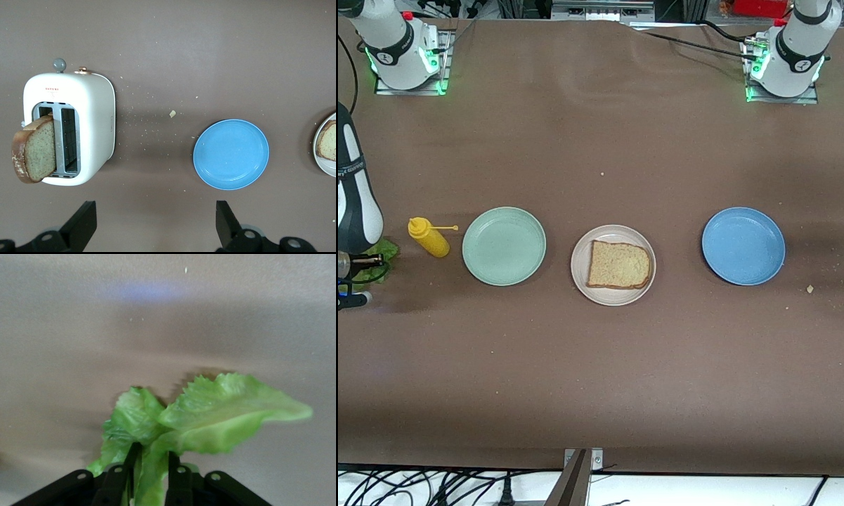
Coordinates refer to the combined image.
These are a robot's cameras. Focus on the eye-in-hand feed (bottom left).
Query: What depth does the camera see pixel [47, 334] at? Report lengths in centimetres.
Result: 12.8 centimetres
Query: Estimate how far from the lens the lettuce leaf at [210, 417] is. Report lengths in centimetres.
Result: 12.9 centimetres
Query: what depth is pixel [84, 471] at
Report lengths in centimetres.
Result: 11.4 centimetres
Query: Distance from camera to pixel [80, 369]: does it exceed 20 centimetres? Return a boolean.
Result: false
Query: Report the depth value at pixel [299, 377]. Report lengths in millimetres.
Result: 141 millimetres
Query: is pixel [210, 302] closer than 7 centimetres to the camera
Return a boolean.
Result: false
